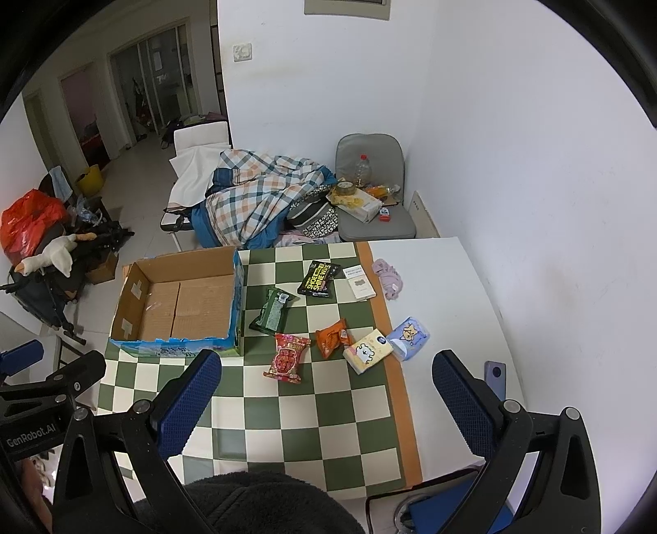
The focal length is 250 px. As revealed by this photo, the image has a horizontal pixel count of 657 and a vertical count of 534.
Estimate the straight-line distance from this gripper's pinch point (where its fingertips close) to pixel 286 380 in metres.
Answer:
0.419

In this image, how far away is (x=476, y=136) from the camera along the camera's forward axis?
67.7 cm

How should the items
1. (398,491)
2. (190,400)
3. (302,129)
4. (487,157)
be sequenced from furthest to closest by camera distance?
(302,129) > (487,157) > (398,491) > (190,400)

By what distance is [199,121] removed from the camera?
2.878m

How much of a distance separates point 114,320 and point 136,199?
97.92 inches

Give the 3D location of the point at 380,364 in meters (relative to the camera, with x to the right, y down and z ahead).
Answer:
(0.123, 0.198, 0.554)

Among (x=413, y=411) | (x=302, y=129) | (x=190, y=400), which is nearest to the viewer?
(x=190, y=400)

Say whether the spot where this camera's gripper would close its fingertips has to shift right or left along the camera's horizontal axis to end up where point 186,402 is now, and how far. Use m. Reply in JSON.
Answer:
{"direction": "left", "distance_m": 0.054}

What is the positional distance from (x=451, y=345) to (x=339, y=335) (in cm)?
29.8

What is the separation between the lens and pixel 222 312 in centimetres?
60.8

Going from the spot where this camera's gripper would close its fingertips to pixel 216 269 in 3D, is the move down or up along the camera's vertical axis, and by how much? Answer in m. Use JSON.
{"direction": "up", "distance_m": 0.062}

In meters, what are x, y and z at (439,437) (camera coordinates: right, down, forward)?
(0.252, 0.355, 0.447)

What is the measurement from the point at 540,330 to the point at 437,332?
0.300 meters

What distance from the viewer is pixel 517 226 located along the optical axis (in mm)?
565

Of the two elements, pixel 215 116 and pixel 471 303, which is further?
pixel 215 116

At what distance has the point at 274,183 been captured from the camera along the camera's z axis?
46.90 inches

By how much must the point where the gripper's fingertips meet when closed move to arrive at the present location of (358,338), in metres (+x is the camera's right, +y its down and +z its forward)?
(0.074, 0.106, 0.464)

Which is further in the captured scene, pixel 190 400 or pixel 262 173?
pixel 262 173

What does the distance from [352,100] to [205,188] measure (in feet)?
2.940

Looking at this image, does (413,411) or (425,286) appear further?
(425,286)

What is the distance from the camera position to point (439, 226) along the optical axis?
1033 millimetres

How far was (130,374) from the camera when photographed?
487 millimetres

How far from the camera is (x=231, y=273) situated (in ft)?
2.208

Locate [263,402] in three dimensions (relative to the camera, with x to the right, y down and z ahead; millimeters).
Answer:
(-139, 269, 493)

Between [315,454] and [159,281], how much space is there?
0.637m

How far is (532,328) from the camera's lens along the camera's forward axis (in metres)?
0.508

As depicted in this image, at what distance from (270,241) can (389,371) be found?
900 mm
